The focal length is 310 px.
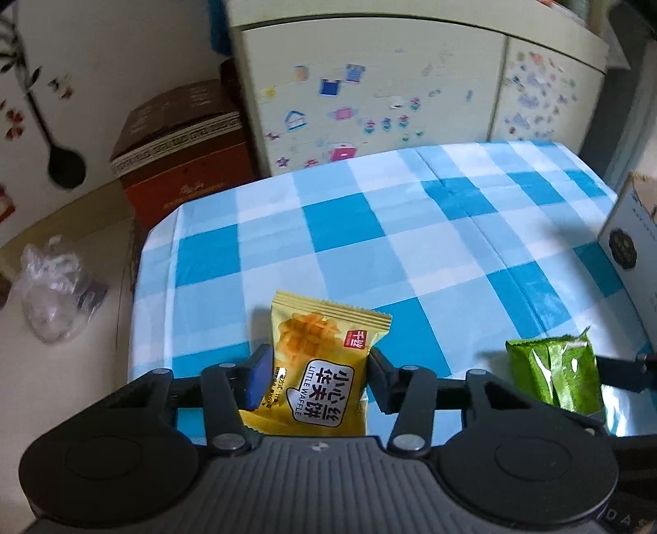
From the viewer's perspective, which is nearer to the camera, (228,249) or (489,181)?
(228,249)

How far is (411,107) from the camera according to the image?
10.04 inches

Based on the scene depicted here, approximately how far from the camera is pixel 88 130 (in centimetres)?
51.7

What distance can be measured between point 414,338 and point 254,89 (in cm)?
22.1

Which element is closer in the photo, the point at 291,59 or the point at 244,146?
the point at 291,59

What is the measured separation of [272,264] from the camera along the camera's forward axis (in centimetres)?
21.7

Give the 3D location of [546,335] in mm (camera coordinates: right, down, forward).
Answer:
(151, 36, 160)

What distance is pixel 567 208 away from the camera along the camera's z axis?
9.22 inches

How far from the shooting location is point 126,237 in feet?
2.232

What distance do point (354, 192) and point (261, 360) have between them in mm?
178

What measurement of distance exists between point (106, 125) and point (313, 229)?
68.1cm

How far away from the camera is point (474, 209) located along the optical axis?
0.234m

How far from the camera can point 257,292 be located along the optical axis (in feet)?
0.668

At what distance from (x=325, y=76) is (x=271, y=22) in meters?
0.067

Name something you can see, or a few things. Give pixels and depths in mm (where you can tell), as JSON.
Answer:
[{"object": "brown box", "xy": [185, 156], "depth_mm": 396}, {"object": "green packet", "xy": [554, 370], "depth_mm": 129}, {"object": "plastic bag", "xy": [53, 288]}, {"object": "blue-checked table", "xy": [411, 230], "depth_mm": 223}, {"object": "yellow waffle packet", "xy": [325, 341], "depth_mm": 151}]

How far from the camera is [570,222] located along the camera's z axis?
221 millimetres

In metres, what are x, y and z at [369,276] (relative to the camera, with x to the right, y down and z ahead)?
(0.033, -0.003, 0.202)
